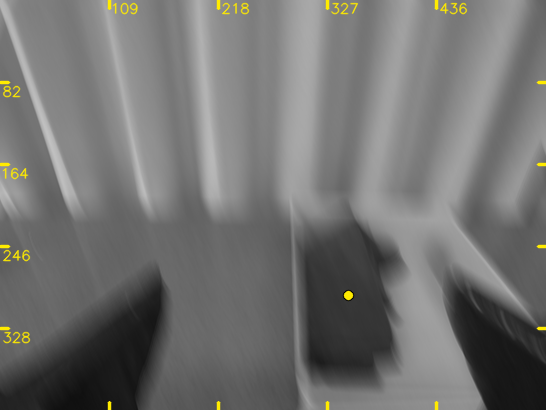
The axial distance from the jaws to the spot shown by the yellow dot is 235 mm.
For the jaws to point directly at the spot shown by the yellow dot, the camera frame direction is down.
